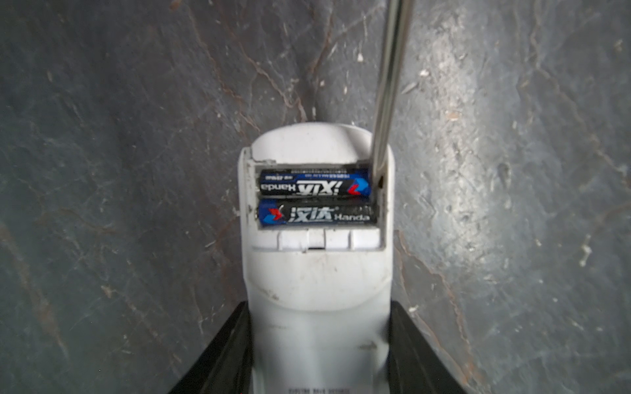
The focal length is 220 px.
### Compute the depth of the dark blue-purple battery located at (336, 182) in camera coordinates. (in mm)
78

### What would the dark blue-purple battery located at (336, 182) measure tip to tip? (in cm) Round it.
4

